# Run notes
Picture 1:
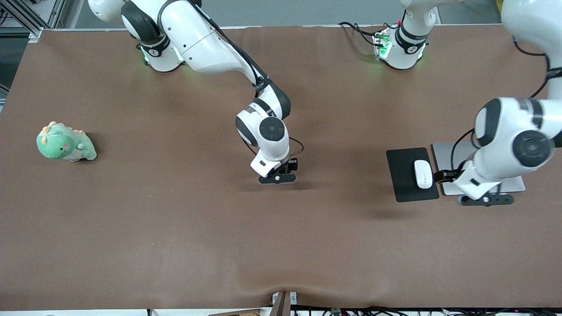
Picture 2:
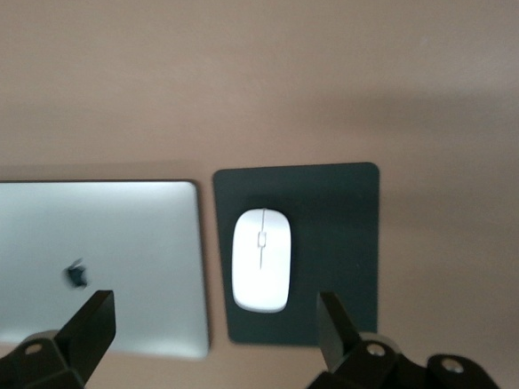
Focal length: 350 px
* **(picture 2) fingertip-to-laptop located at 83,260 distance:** 28 cm
